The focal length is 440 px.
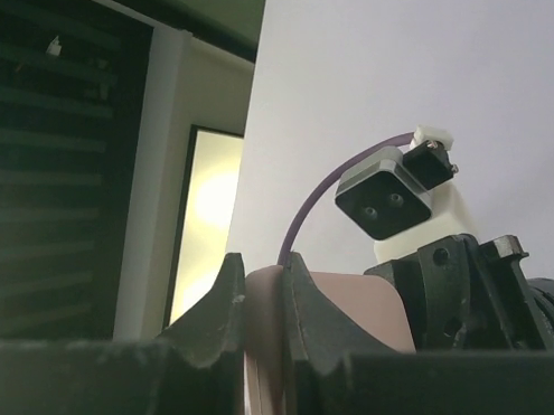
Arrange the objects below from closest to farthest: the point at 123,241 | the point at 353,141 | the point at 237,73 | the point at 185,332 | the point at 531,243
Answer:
the point at 185,332
the point at 531,243
the point at 353,141
the point at 123,241
the point at 237,73

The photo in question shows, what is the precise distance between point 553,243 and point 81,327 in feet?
6.510

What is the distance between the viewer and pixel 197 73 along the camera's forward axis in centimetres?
214.0

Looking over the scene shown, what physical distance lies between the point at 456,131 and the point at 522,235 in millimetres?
189

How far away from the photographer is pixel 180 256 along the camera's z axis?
2432mm

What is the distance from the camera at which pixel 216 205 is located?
2535 millimetres

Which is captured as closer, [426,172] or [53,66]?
[426,172]

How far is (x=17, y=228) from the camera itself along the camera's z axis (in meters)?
1.686

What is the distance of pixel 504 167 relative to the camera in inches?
26.24

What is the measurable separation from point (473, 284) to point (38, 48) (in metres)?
1.780

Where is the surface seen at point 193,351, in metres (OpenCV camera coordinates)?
(-0.013, 0.023, 0.069)

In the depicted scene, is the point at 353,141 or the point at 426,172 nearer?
the point at 426,172

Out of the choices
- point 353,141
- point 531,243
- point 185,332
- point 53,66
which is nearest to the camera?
point 185,332

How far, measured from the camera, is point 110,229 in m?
2.002

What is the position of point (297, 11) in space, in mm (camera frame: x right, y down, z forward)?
(39, -377, 836)

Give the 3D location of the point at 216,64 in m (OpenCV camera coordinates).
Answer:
(-0.308, -0.730, 2.217)

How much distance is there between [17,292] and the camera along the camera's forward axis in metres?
1.759

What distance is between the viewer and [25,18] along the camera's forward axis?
59.09 inches

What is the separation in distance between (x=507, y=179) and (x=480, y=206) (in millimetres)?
56

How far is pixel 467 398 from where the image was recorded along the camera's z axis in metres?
0.031

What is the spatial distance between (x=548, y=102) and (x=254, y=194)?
1.736 ft

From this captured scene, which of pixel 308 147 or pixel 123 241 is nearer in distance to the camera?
pixel 308 147

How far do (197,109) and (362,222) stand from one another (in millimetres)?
2075
